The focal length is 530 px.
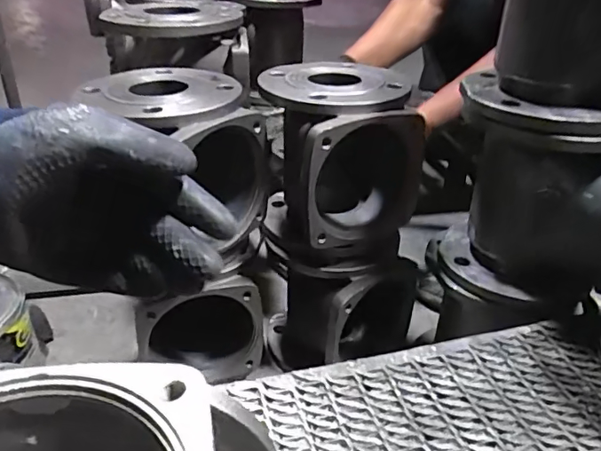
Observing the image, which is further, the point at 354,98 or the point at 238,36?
the point at 238,36

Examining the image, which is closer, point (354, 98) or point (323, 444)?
point (323, 444)

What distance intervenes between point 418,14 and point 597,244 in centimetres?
57.2

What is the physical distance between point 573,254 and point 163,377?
0.439 meters

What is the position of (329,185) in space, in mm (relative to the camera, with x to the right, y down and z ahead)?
(37, -50, 660)

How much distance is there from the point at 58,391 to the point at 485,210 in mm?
477

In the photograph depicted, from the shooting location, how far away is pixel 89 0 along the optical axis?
1370 millimetres

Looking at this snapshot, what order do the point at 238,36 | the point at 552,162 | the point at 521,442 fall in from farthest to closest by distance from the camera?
the point at 238,36 > the point at 552,162 > the point at 521,442

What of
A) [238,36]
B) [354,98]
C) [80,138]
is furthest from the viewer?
[238,36]

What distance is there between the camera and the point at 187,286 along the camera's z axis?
1.031ft

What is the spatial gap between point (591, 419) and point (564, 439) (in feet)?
0.116

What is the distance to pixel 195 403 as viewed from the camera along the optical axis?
221 millimetres

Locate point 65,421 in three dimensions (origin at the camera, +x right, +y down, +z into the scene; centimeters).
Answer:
(-10.7, 8.9, 23.9)

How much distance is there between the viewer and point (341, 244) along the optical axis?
61.5 centimetres

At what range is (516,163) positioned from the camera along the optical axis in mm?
510

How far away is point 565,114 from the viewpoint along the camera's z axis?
0.461 meters

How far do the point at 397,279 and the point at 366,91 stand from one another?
0.240 m

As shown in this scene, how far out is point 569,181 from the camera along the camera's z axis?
491 mm

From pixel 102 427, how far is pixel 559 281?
1.521ft

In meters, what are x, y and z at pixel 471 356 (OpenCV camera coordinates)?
(0.163, 0.125, 0.502)

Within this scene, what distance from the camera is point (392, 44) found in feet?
3.100

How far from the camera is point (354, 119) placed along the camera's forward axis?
1.748 feet

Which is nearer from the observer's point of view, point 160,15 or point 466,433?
point 466,433
